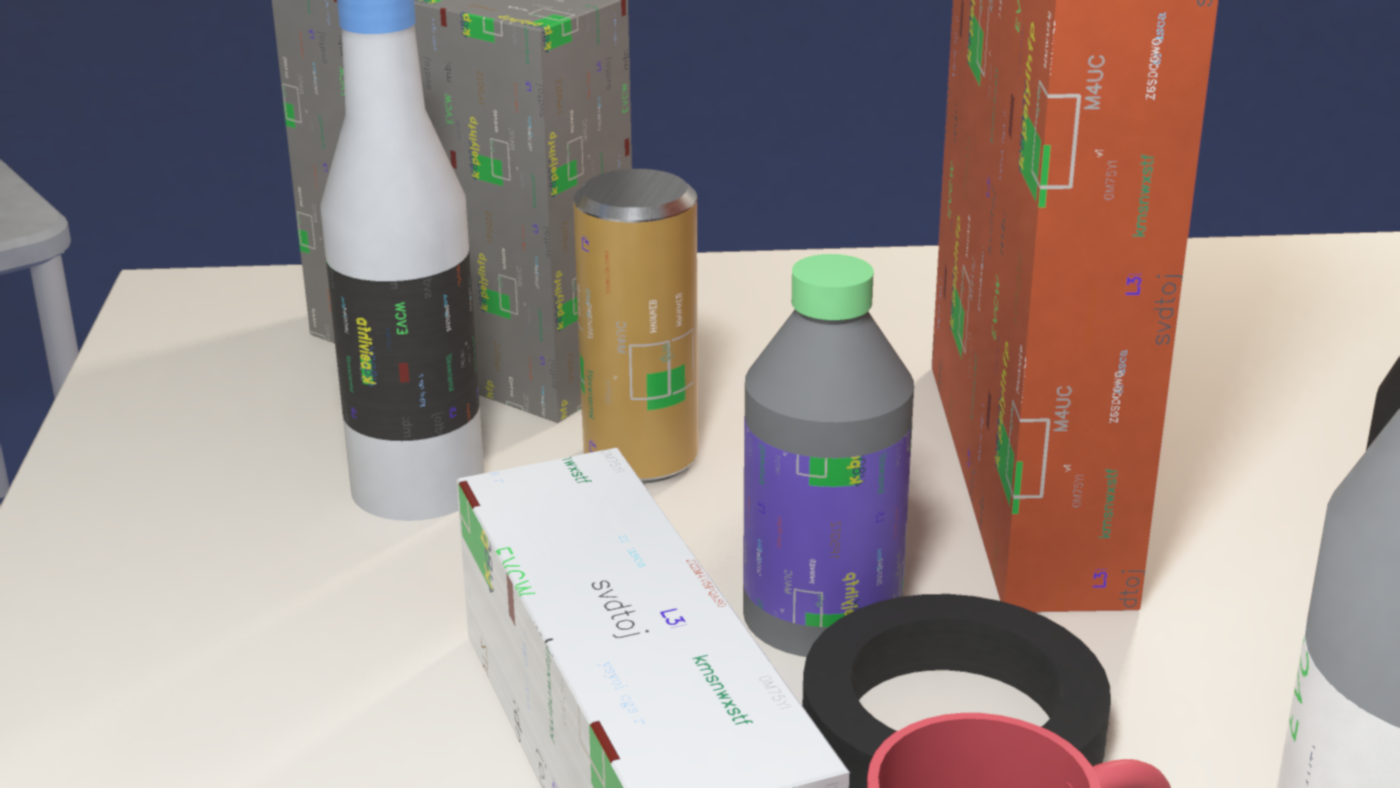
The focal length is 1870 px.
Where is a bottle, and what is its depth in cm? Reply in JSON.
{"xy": [824, 460], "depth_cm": 68.5}
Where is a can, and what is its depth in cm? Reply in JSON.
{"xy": [638, 319], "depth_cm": 80.2}
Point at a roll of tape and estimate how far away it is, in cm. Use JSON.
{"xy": [957, 646], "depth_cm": 71.3}
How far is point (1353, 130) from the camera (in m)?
3.20
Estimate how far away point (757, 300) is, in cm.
101.7
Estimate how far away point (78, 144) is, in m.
3.17
